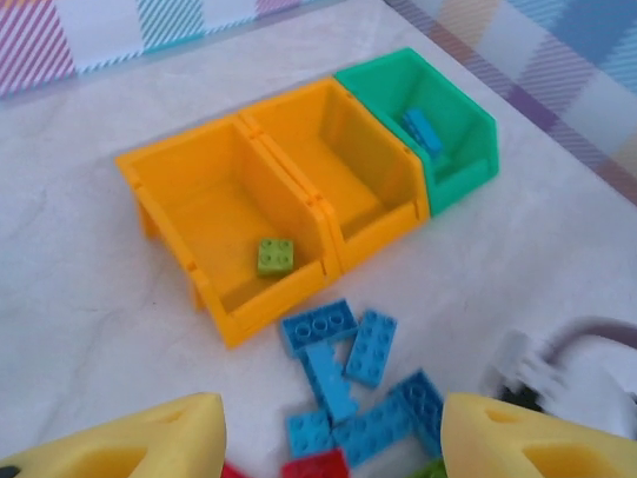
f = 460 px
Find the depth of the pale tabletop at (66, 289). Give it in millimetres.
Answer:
401 mm
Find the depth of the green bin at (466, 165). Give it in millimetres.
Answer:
549 mm
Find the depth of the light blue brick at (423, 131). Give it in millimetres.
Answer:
538 mm
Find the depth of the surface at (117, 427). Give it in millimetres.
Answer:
75 mm
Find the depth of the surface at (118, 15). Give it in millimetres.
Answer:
541 mm
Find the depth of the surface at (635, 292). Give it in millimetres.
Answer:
510 mm
